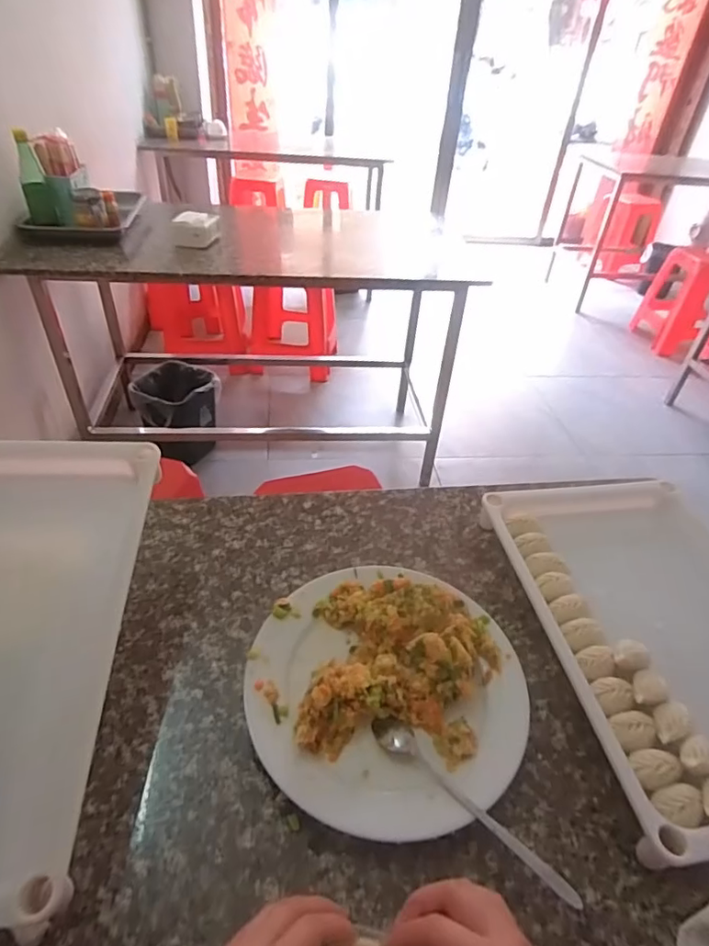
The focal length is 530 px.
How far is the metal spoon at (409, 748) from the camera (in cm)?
41.2
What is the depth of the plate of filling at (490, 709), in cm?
47.9
